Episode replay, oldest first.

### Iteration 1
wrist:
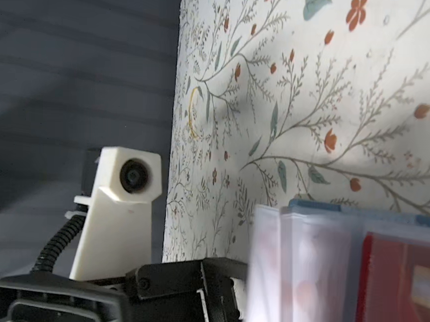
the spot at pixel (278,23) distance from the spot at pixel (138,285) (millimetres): 193
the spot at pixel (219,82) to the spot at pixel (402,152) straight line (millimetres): 276

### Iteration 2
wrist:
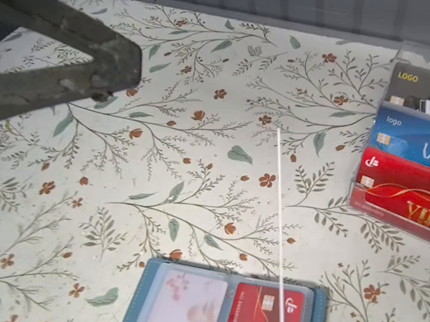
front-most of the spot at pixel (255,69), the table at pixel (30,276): table at pixel (30,276)
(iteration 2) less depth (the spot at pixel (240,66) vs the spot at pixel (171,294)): spot at pixel (171,294)

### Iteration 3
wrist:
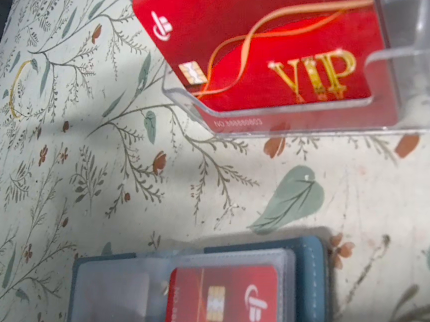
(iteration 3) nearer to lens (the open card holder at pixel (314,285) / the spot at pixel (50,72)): open card holder at pixel (314,285)
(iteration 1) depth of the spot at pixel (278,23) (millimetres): 251
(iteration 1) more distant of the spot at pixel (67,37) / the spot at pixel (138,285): spot at pixel (67,37)
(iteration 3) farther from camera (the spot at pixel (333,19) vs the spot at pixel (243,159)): spot at pixel (243,159)
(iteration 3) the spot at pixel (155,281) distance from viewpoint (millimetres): 144
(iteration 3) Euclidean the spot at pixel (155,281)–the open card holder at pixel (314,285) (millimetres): 73
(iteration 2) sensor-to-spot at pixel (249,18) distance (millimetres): 525
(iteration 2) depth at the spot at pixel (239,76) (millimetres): 445
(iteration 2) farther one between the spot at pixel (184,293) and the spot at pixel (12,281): spot at pixel (12,281)
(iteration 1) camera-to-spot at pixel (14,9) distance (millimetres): 639
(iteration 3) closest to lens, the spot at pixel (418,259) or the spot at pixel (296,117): spot at pixel (418,259)
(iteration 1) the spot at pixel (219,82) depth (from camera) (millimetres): 382
